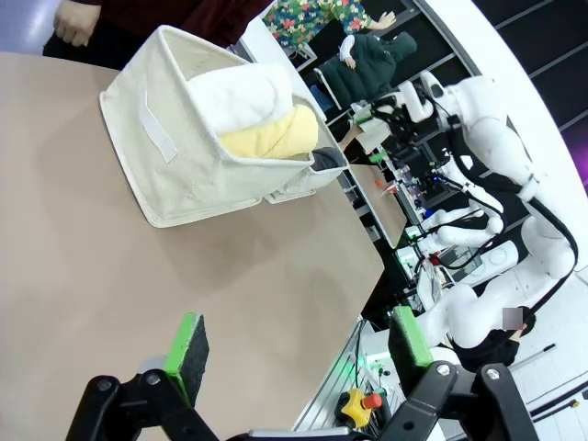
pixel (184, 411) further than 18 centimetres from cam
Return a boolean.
false

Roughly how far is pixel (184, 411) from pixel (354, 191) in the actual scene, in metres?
2.090 metres

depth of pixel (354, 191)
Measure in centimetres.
211.0 centimetres

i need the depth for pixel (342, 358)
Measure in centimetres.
88.2 centimetres

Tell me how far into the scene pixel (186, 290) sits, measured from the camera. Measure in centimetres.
37.1 centimetres

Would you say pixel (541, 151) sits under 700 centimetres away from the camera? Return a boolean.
true

